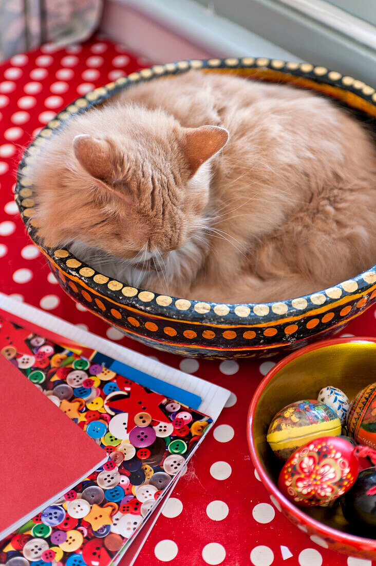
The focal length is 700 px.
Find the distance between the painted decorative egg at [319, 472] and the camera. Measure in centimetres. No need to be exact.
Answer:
Maybe 47 centimetres.
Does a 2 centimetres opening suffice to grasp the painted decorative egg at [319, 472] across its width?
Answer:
no
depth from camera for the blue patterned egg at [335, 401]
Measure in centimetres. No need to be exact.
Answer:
Depth: 54 centimetres.
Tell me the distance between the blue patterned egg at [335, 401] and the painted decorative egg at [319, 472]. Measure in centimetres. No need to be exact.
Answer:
That's roughly 8 centimetres.
